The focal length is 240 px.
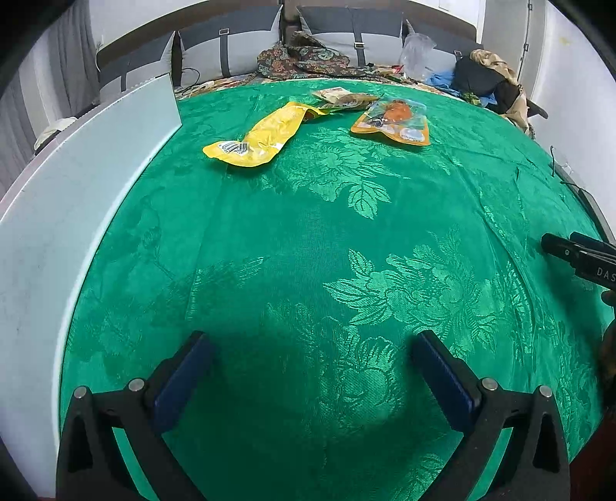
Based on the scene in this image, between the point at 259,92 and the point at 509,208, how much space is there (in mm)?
462

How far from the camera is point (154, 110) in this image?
0.202 m

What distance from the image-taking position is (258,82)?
2.311 feet

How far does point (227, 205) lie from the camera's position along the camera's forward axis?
170 millimetres

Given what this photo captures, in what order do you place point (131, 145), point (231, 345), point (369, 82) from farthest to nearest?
point (369, 82) → point (131, 145) → point (231, 345)

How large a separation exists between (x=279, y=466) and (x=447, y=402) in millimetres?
77

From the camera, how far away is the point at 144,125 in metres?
0.192

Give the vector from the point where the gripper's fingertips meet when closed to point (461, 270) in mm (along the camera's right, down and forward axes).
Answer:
(100, -31, 4)

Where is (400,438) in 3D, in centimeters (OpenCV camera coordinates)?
(4.2, 8.1, 8.3)

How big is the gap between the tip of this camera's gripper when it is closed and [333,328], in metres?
0.019

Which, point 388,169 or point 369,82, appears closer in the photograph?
point 388,169

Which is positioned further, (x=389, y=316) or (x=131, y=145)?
(x=131, y=145)

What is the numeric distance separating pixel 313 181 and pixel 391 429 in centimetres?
17.7

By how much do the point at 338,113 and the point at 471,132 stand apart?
23.3 cm

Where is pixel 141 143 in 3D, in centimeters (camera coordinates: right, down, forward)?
(-19.8, -14.2, 19.8)

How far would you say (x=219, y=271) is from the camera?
13.6 centimetres

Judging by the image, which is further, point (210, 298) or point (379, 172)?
point (379, 172)

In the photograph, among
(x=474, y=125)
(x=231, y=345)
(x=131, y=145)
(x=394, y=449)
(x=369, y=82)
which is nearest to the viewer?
(x=394, y=449)

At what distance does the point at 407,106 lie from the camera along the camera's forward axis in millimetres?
283

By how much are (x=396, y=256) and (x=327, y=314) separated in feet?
0.192

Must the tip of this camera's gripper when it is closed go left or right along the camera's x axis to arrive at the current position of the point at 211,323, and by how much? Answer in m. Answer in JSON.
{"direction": "left", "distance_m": 0.053}

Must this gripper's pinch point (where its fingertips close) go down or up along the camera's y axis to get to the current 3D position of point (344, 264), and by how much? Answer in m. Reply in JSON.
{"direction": "up", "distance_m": 0.035}

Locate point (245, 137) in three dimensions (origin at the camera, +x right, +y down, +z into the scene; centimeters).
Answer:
(-6.2, -12.2, 19.8)

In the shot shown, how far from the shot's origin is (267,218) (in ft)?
0.525

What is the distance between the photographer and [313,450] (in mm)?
83

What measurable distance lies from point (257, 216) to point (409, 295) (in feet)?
0.368

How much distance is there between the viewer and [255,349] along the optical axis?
0.362 feet
